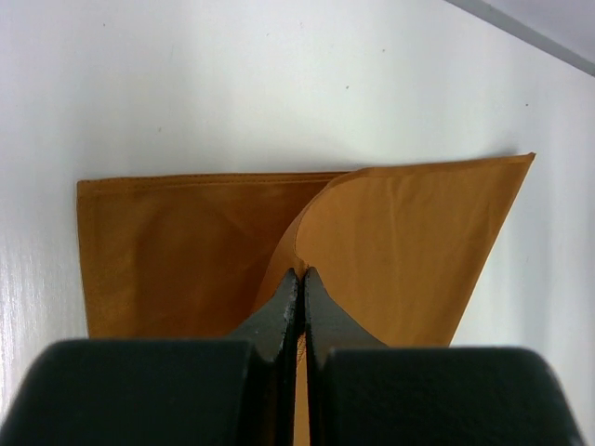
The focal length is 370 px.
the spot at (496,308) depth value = 44 cm
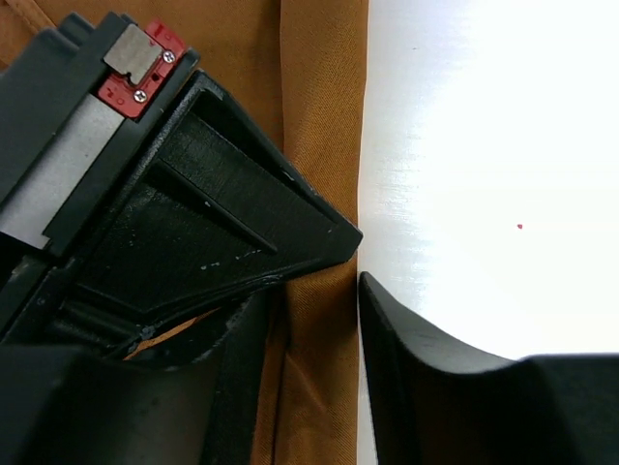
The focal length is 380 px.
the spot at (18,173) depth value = 6 cm
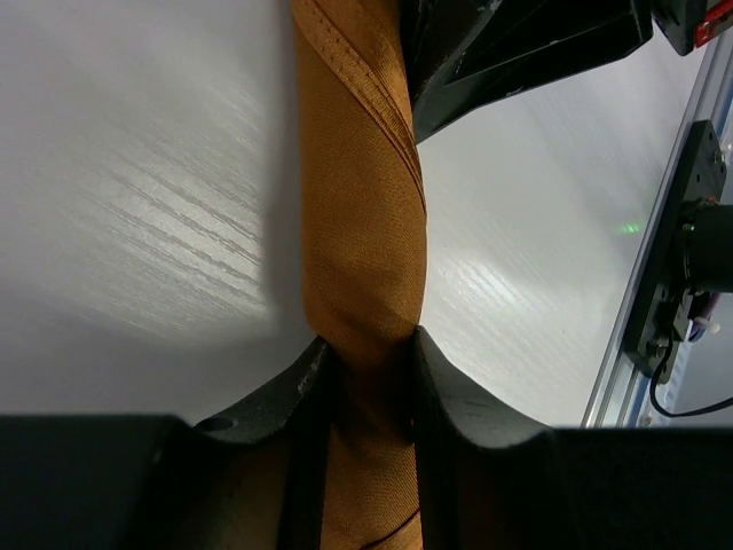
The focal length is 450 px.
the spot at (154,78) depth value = 11 cm
